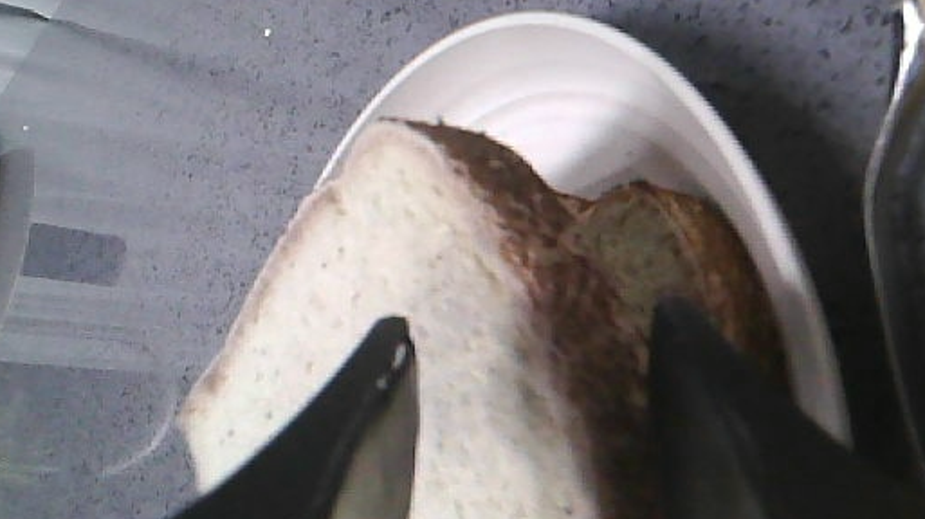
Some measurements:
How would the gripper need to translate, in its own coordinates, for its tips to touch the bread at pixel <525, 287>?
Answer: Left 0.1 in, up 0.3 in and forward 0.4 in
